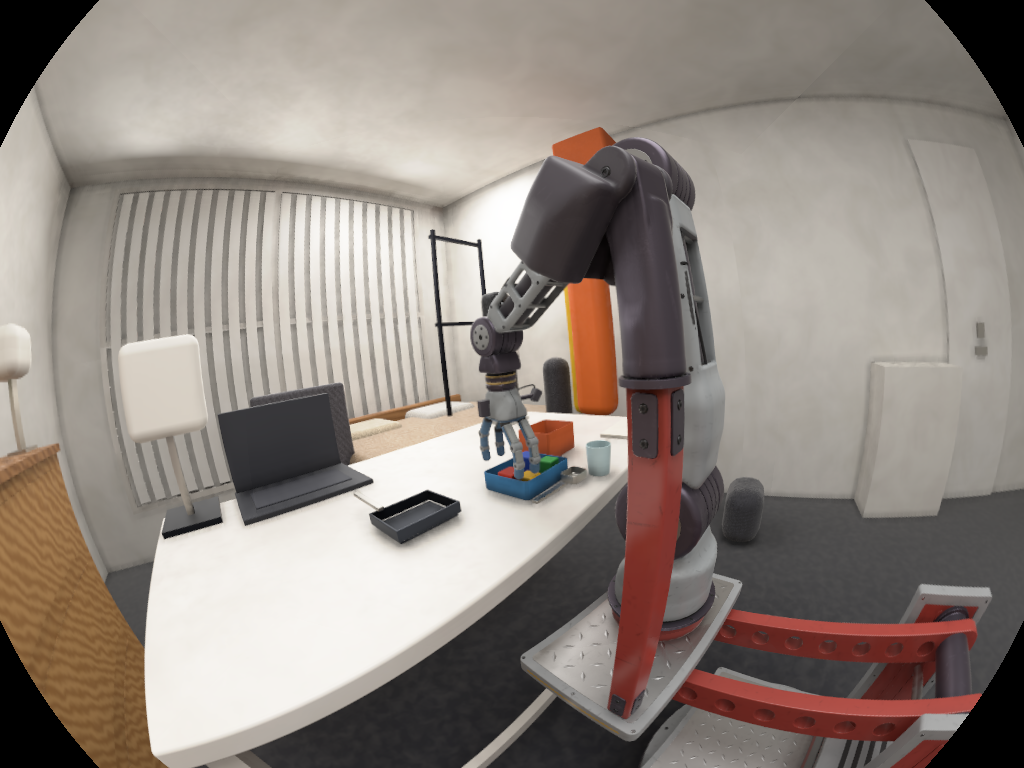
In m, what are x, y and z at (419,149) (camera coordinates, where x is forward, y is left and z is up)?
(1.965, 0.660, 1.674)

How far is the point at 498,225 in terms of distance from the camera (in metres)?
2.71

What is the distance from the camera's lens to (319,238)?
214.7 centimetres

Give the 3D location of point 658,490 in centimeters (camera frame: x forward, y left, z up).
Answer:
(20.7, -9.9, -7.2)

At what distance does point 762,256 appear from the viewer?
1516 millimetres

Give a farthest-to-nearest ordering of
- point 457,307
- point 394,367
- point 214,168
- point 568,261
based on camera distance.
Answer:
point 457,307, point 394,367, point 214,168, point 568,261

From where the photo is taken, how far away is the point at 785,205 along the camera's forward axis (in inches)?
52.82

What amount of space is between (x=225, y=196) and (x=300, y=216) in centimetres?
63.8

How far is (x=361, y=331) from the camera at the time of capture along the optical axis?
97.89 inches

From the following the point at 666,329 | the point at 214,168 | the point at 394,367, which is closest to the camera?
the point at 666,329

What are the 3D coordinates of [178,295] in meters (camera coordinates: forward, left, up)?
(1.363, 2.121, 0.563)

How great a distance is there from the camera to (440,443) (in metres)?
1.09

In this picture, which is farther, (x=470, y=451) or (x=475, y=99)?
(x=475, y=99)

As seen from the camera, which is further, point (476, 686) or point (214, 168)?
point (214, 168)

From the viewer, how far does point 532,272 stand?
19.66 inches

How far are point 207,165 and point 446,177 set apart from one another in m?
1.93

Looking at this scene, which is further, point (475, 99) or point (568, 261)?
point (475, 99)

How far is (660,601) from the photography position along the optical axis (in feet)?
0.74

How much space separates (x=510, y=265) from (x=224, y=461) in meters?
2.63

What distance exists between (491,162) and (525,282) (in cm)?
240.2

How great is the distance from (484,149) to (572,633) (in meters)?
2.72

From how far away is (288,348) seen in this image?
202.6 cm

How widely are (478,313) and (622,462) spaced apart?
2.45 meters
